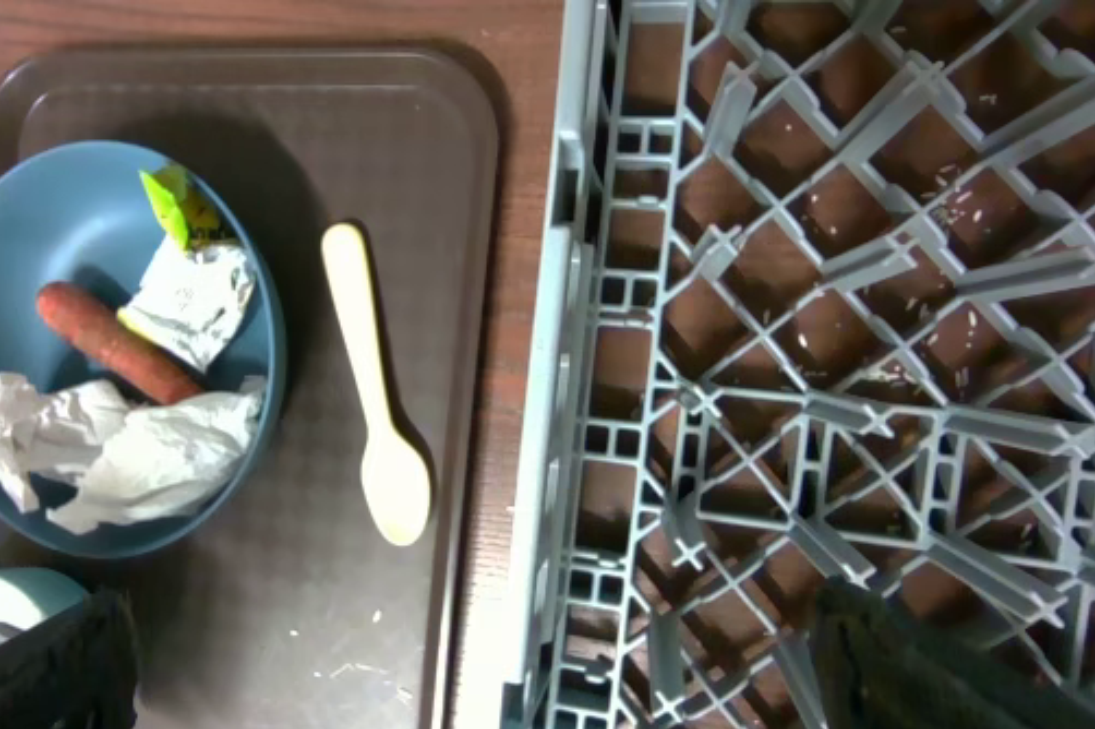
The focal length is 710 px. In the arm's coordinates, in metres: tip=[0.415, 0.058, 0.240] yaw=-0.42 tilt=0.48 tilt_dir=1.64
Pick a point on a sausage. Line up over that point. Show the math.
Sausage: pixel (70, 308)
Spot straight below the gripper: (580, 467)
Gap right in the image: about -0.262 m
Gap up in the image: about 0.072 m
Image right, in the arm's axes = (cos(yaw), sin(yaw)) = (cos(-0.42), sin(-0.42)) = (0.913, -0.408)
Image up, in the arm's axes = (-sin(yaw), cos(yaw)) = (0.408, 0.913)
Move = gap right * image right + gap up * image up = -0.262 * (0.913, -0.408) + 0.072 * (0.408, 0.913) = (-0.210, 0.173) m
Goal = tip + move = (0.415, 0.058) + (-0.210, 0.173) = (0.205, 0.231) m
Length of the move = sqrt((-0.210)^2 + 0.173^2) = 0.272 m
Lined up to begin with (within 0.02 m)? 0.272 >= 0.02, so no
